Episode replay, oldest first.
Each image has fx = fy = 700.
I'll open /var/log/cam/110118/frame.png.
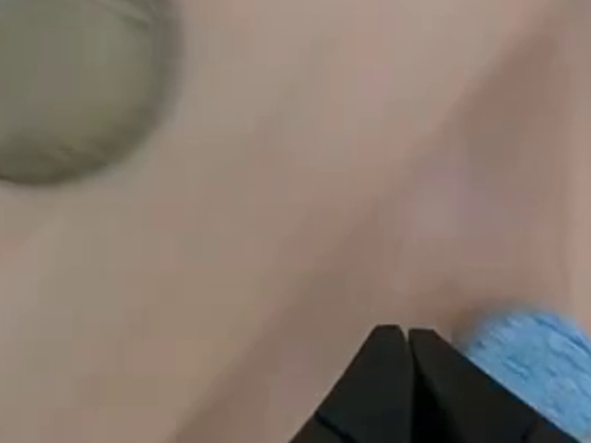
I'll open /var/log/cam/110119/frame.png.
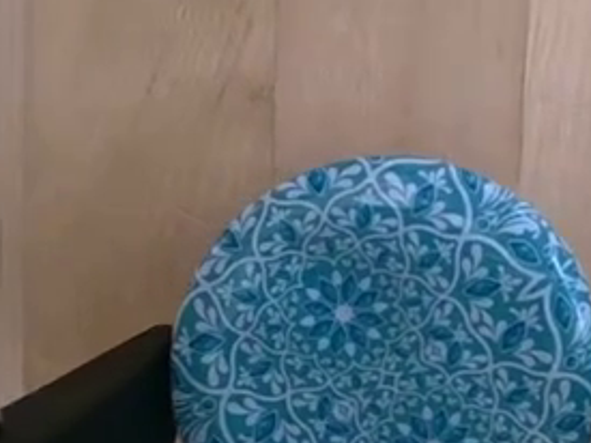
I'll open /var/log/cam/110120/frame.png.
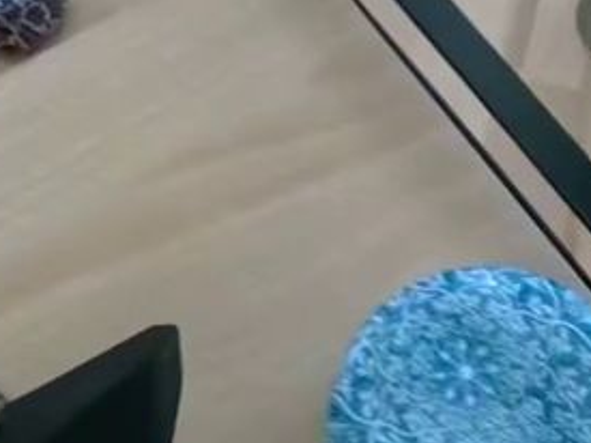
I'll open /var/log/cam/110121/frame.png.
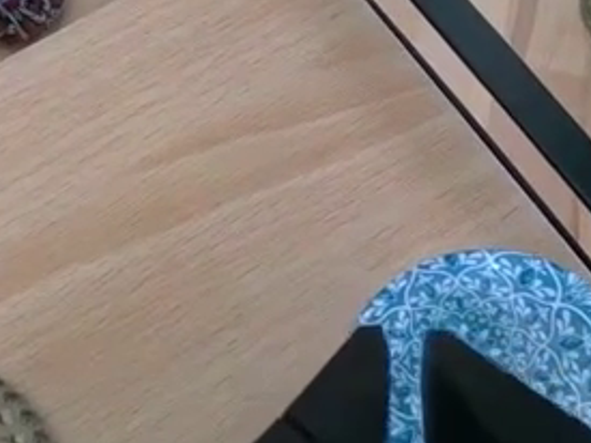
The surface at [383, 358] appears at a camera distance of 9.2 cm.
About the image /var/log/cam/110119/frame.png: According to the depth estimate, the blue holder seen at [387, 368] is 9.6 cm from the camera.
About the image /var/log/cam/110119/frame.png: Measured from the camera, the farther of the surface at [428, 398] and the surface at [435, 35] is the surface at [435, 35].
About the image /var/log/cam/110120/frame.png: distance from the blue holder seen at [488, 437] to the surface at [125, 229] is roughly 10.5 cm
